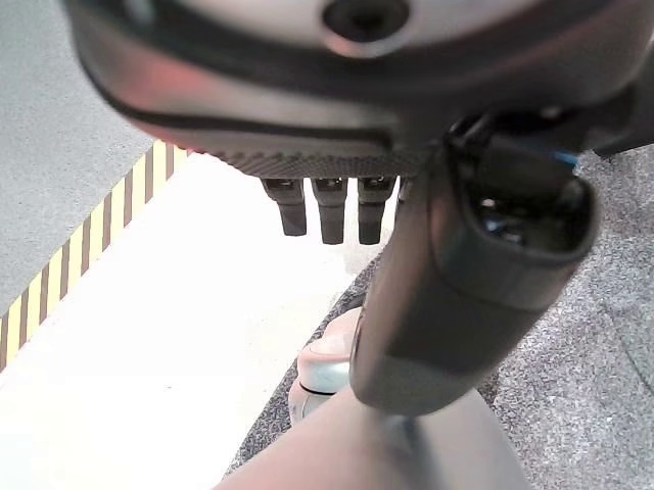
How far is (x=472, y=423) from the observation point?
12.0 cm

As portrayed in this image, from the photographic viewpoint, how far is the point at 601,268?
50.0cm

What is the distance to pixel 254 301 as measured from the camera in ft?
1.815

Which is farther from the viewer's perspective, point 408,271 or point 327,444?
point 327,444

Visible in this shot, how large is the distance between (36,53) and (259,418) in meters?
0.925

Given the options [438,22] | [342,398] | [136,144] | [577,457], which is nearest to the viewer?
[438,22]

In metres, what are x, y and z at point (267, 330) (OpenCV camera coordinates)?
(-0.132, 0.126, 0.545)

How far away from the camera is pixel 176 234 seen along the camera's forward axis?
58.7cm

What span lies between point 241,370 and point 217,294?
0.460 ft

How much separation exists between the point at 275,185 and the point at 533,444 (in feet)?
1.868

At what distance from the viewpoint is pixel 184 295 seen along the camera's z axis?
0.568 metres

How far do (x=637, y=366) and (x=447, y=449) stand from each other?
22.48 inches

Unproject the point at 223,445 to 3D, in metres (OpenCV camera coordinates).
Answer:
(-0.200, 0.314, 0.523)

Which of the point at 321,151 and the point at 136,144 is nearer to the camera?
the point at 321,151

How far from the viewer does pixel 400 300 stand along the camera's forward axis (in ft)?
0.235

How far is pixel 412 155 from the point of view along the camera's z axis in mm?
66

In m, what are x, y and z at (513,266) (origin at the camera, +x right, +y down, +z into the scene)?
(0.030, 0.001, 0.055)

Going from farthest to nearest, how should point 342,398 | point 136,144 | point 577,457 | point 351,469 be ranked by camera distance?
point 136,144 → point 577,457 → point 342,398 → point 351,469

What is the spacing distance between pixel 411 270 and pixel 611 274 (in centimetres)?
60.0

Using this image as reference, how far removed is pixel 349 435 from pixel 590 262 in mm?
566

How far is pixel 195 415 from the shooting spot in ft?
1.753

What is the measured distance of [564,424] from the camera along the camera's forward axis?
1.561 feet

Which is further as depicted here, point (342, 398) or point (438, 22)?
point (342, 398)
